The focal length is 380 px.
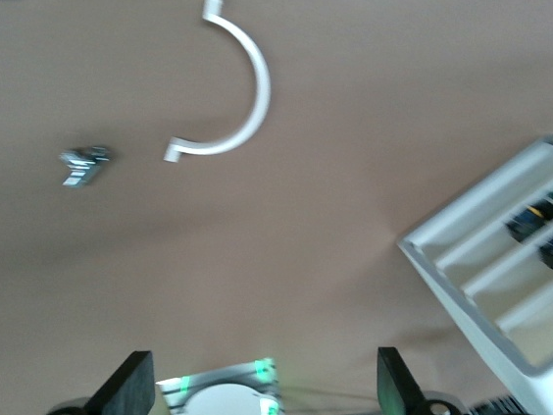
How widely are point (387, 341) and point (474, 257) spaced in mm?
256

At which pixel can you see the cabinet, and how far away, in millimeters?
(525, 269), 443 millimeters

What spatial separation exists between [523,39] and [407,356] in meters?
0.554

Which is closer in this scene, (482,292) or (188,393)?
(482,292)

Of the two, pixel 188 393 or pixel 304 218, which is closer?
pixel 304 218

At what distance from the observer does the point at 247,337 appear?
62.9cm

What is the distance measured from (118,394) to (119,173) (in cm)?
41.2

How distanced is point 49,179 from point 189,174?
0.171m

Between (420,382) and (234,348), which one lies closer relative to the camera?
(234,348)

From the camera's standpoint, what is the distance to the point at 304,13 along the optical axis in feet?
1.466

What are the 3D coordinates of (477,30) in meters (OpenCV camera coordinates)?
(0.261, -0.228, 0.481)

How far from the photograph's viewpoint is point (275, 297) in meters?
0.605

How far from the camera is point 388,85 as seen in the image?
494mm

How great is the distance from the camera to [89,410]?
0.376 ft

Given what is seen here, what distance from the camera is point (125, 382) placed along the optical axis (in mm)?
126

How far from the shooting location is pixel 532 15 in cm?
48.2

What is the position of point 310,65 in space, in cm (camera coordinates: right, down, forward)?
(4.2, -17.6, 47.1)

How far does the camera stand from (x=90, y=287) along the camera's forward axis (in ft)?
1.807
